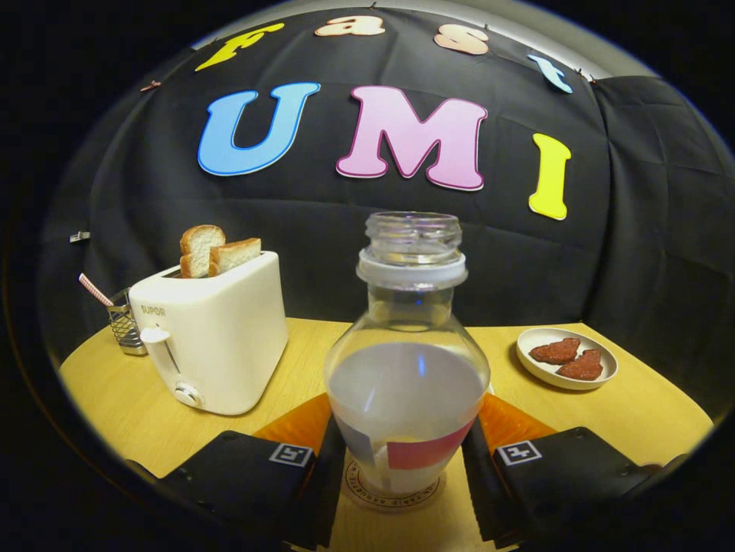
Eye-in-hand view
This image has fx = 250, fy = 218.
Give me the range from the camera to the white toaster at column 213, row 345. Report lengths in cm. 18.5 centimetres
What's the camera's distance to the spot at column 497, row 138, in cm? 50.3 centimetres
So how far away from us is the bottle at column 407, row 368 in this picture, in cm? 7.6 centimetres
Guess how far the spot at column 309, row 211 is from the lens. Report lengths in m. 0.521 metres
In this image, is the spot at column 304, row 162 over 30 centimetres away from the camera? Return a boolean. true
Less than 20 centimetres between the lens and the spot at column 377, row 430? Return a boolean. true
